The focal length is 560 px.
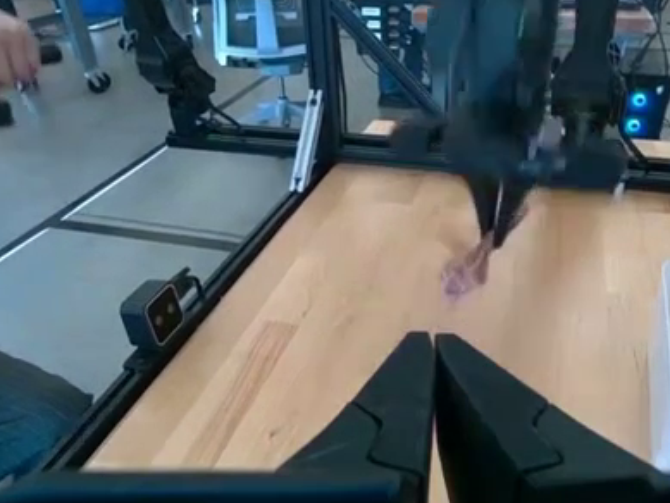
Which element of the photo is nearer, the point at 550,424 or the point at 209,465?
the point at 550,424

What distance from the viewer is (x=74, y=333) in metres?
1.853

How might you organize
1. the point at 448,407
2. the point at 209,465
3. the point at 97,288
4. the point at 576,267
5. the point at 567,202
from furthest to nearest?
the point at 97,288 > the point at 567,202 > the point at 576,267 > the point at 209,465 > the point at 448,407

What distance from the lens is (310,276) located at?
60.4 cm

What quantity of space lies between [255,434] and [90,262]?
1.970 m

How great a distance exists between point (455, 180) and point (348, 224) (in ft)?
0.619

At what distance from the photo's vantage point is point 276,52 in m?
2.520

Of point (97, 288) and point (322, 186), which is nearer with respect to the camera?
point (322, 186)

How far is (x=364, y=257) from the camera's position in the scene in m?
0.626

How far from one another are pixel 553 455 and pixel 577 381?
1.414 ft

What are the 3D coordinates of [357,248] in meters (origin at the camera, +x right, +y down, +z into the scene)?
(0.027, -0.003, 0.641)

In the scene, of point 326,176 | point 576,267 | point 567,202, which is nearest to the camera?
point 576,267

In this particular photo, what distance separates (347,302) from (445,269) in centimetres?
11.6

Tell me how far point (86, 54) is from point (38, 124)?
26.45 inches

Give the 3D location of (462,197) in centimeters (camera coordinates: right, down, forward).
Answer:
(17.0, -7.2, 73.1)

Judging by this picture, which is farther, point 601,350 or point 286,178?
point 286,178

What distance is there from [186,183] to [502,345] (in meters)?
2.429

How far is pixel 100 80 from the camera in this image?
3819 mm

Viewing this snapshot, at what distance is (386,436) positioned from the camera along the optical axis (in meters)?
0.065

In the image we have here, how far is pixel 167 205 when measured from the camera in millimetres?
2550

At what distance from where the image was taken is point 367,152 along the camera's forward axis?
84.2 cm

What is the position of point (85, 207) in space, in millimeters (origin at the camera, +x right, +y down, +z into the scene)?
(-1104, -195, 2593)

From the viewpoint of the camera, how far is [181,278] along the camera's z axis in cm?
54.2
